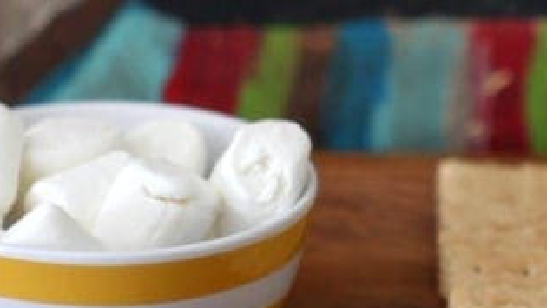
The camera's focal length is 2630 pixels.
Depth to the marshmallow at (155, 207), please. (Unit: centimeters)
70.4 cm.
